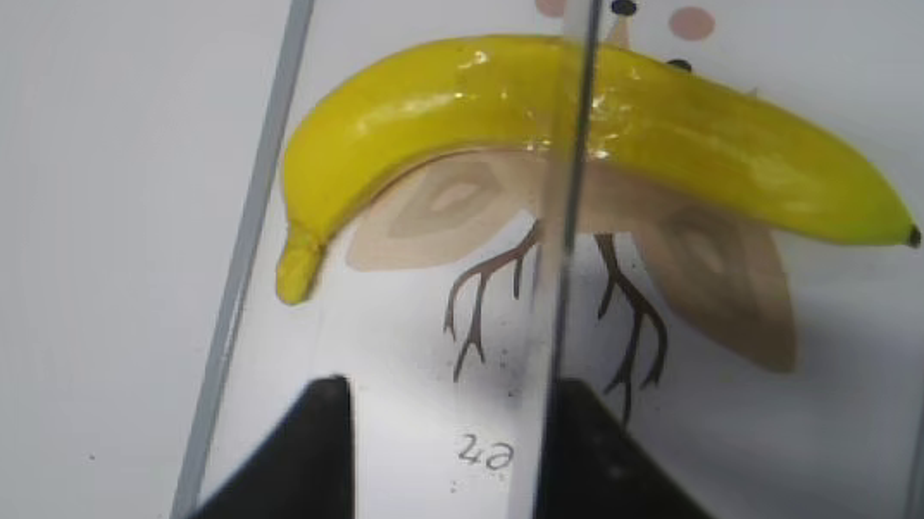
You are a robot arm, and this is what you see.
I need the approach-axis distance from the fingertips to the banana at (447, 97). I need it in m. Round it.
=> 0.14 m.
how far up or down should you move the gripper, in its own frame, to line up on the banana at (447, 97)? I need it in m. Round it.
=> 0.02 m up.
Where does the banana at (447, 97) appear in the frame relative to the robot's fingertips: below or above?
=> Above.
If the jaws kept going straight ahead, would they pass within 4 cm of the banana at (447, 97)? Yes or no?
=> Yes.
